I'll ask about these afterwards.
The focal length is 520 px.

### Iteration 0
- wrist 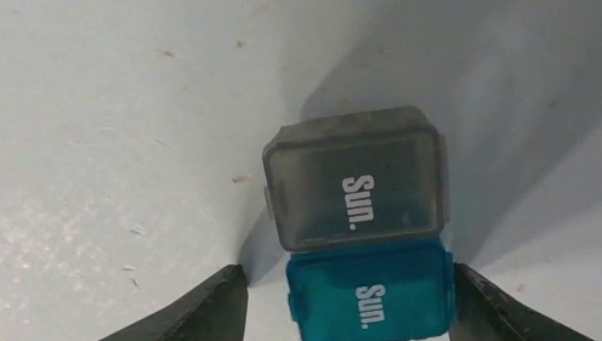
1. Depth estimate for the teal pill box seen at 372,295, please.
122mm
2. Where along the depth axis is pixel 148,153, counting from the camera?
140mm
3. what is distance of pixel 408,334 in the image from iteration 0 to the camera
125mm

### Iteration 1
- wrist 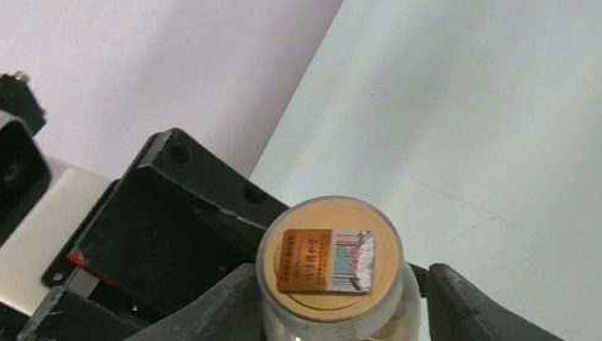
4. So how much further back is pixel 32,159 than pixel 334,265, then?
65mm
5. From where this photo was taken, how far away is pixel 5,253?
188mm
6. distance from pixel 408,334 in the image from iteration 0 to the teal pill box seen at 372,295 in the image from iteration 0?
15mm
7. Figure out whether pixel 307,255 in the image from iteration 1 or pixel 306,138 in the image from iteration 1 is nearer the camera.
pixel 307,255 in the image from iteration 1

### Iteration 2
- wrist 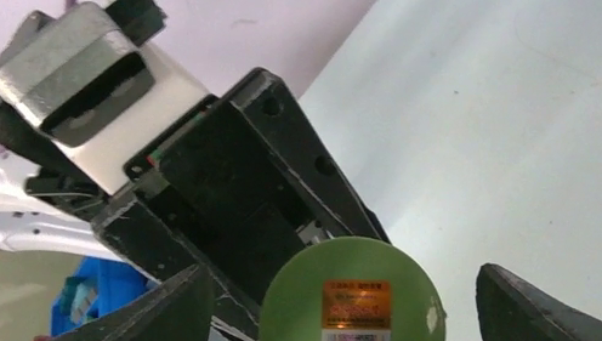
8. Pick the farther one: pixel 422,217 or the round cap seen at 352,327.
pixel 422,217
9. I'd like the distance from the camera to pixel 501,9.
557mm
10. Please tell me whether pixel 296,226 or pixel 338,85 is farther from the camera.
pixel 338,85

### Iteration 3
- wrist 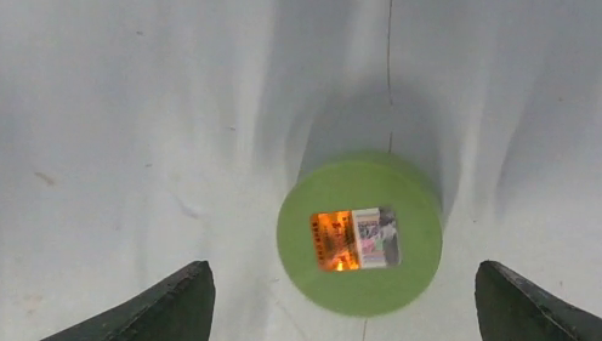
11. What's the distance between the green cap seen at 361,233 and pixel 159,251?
78mm
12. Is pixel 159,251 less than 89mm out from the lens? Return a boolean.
false
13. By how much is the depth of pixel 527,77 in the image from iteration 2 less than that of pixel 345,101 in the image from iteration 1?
170mm
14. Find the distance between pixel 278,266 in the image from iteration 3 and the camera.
178mm
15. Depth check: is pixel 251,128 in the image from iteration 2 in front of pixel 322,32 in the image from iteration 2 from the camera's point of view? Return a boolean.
true
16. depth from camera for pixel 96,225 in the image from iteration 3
191mm
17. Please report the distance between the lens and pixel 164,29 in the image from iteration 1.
673mm
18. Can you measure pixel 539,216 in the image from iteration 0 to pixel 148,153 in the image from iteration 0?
107mm
